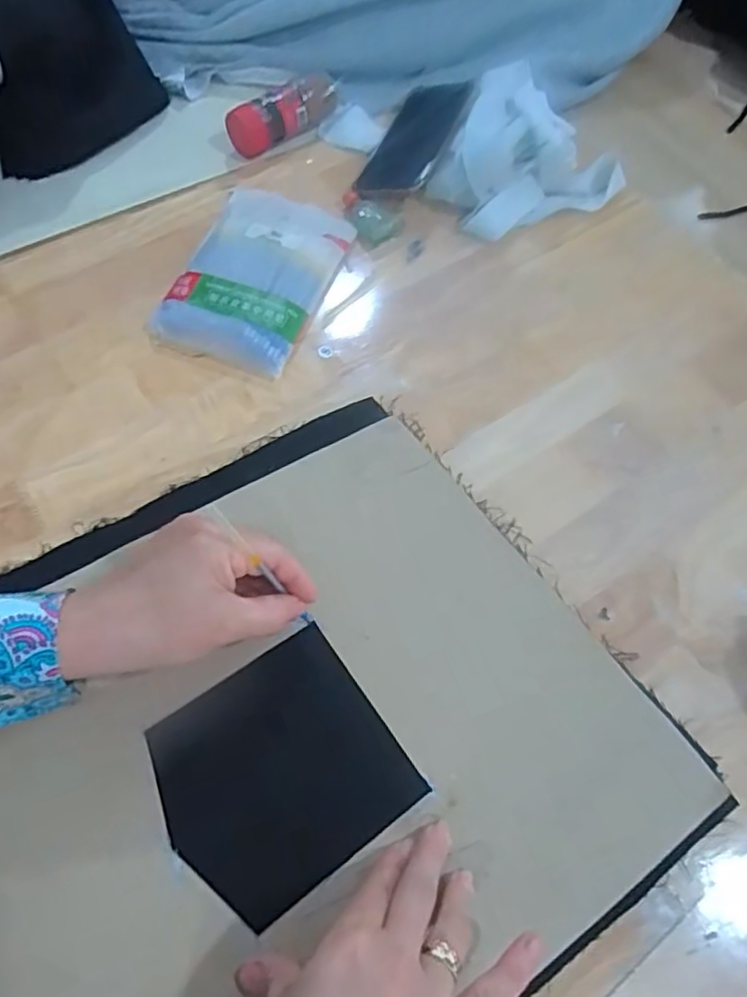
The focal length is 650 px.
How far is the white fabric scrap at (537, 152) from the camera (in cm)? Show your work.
Edges: (480, 79), (602, 206)
Actual size across the view ≈ 15.8 cm
Size in pixels = √((602 − 480)² + (206 − 79)²) = 176 px
Distance = focal length × actual size / size in pixels = 650 × 15.8 / 176 = 58.4 cm
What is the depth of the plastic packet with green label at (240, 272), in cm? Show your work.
Edges: (300, 203), (208, 357)
Actual size across the view ≈ 14.6 cm
Size in pixels = √((300 − 208)² + (357 − 203)²) = 179 px
Distance = focal length × actual size / size in pixels = 650 × 14.6 / 179 = 53.0 cm
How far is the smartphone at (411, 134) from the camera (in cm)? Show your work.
Edges: (348, 200), (473, 82)
Actual size across the view ≈ 15.6 cm
Size in pixels = √((473 − 348)² + (200 − 82)²) = 172 px
Distance = focal length × actual size / size in pixels = 650 × 15.6 / 172 = 59.0 cm
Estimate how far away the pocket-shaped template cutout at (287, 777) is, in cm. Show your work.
Edges: (175, 852), (376, 710)
Actual size across the view ≈ 13.4 cm
Size in pixels = √((376 − 175)² + (852 − 710)²) = 246 px
Distance = focal length × actual size / size in pixels = 650 × 13.4 / 246 = 35.4 cm
